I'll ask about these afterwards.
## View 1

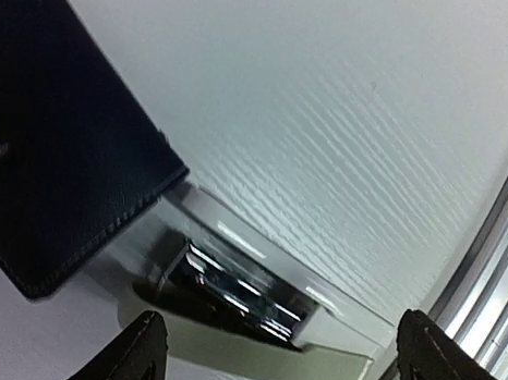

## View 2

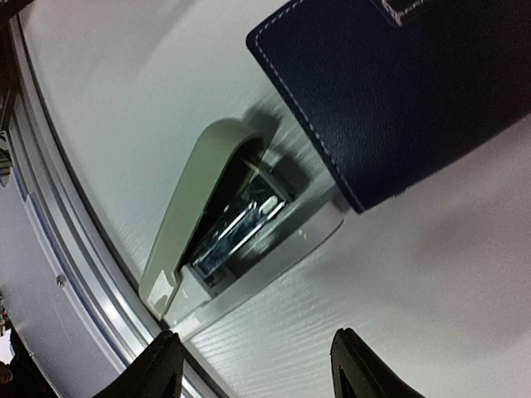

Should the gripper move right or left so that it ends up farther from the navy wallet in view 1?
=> right
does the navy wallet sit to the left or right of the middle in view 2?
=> right
